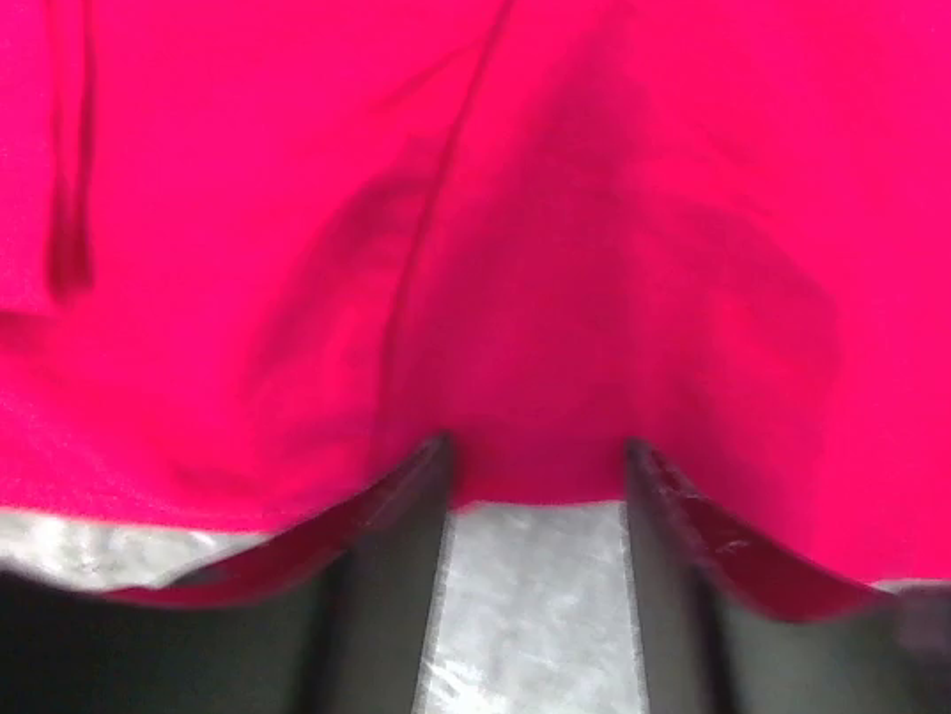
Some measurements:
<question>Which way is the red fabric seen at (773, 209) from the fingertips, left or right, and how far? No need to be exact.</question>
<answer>5 cm to the right</answer>
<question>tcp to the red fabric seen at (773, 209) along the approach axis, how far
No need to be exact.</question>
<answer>3 cm</answer>
